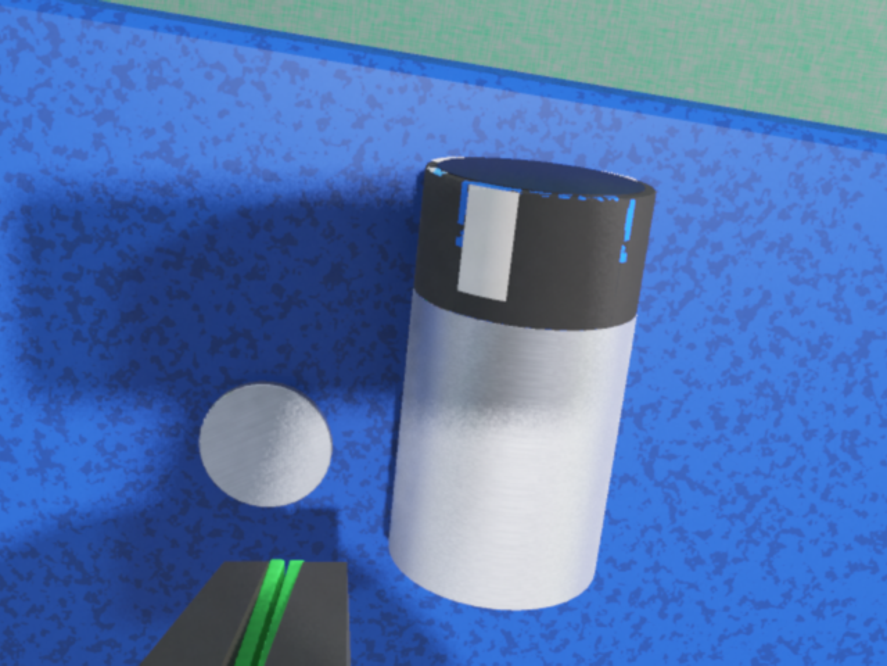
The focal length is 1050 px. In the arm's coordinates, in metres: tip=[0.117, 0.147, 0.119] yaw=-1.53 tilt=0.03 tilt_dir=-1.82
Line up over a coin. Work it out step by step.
Coin: pixel (265, 444)
Spot straight below the gripper: (324, 462)
Gap right in the picture: about -0.010 m
Gap up in the picture: about 0.003 m
Picture right, in the arm's axes = (cos(yaw), sin(yaw)) = (cos(-1.53), sin(-1.53)) = (0.041, -0.999)
Picture up, in the arm's axes = (-sin(yaw), cos(yaw)) = (0.999, 0.041)
Move = gap right * picture right + gap up * picture up = -0.010 * (0.041, -0.999) + 0.003 * (0.999, 0.041) = (0.003, 0.010) m
Goal = tip + move = (0.117, 0.147) + (0.003, 0.010) = (0.120, 0.157) m
Length of the move = sqrt(0.003^2 + 0.010^2) = 0.010 m
Lined up before the move (within 0.02 m)? 0.010 < 0.02, so yes
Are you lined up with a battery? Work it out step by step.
Battery: pixel (514, 376)
Spot straight below the gripper: (324, 462)
Gap right in the picture: about 0.029 m
Gap up in the picture: about 0.026 m
Picture right, in the arm's axes = (cos(yaw), sin(yaw)) = (cos(-1.53), sin(-1.53)) = (0.041, -0.999)
Picture up, in the arm's axes = (-sin(yaw), cos(yaw)) = (0.999, 0.041)
Move = gap right * picture right + gap up * picture up = 0.029 * (0.041, -0.999) + 0.026 * (0.999, 0.041) = (0.027, -0.028) m
Goal = tip + move = (0.117, 0.147) + (0.027, -0.028) = (0.144, 0.119) m
Length of the move = sqrt(0.027^2 + (-0.028)^2) = 0.039 m
Lined up (within 0.02 m)? 0.039 >= 0.02, so no
